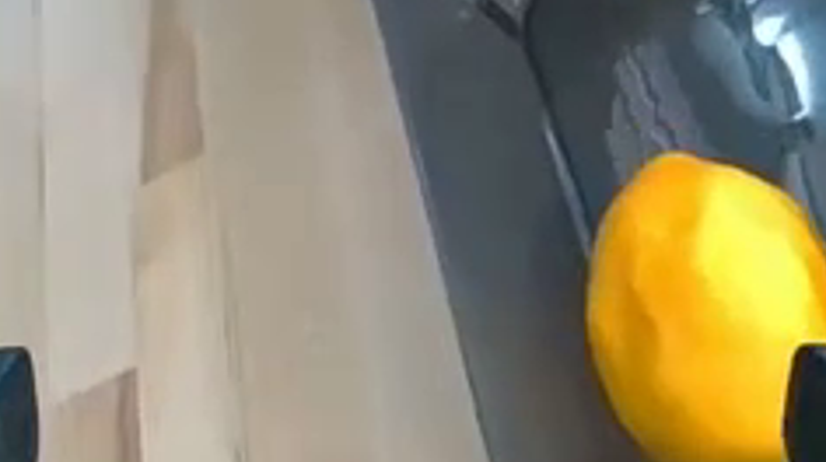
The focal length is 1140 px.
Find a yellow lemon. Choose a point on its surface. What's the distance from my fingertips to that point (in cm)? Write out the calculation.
Where the fingertips would meet: at (437, 397), depth ≈ 10.9 cm
Yellow lemon: at (719, 288), depth ≈ 23.1 cm
Ahead = object depth - fingertip depth = 23.1 - 10.9 = 12.2 cm
Right of the fingertips ≈ 6.9 cm
Down from the fingertips ≈ -0.1 cm
Distance = sqrt(ahead^2 + right^2 + down^2) = sqrt(12.2^2 + 6.9^2 + (-0.1)^2) = 14.0 cm
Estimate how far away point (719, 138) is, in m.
0.299
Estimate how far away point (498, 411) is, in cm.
22.7
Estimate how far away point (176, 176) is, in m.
0.416
